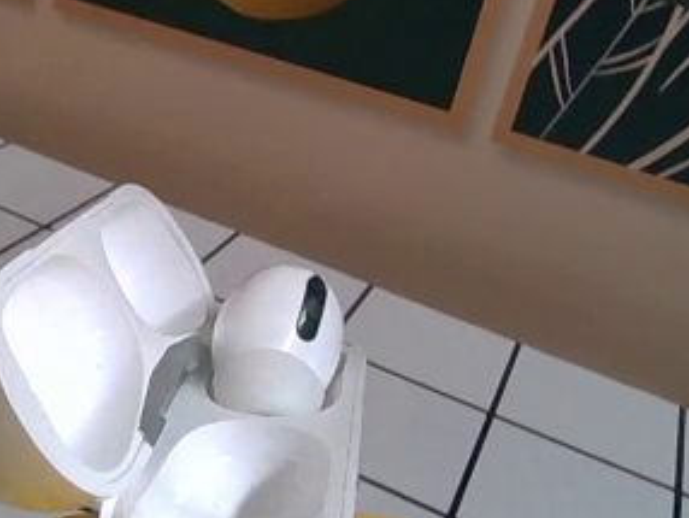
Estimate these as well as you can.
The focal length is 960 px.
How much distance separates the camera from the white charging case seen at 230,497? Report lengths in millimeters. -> It's about 86 mm away.
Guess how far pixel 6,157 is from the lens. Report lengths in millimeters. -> I'd estimate 684 mm.
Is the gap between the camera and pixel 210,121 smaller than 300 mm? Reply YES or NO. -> NO.
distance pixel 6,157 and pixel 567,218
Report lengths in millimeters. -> Close to 401 mm.
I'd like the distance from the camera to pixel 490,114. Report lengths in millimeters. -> The depth is 656 mm.
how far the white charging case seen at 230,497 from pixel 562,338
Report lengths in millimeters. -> About 628 mm apart.
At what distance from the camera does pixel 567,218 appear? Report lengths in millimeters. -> The camera is 664 mm from pixel 567,218.
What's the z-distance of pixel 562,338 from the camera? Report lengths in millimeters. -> Its depth is about 693 mm.
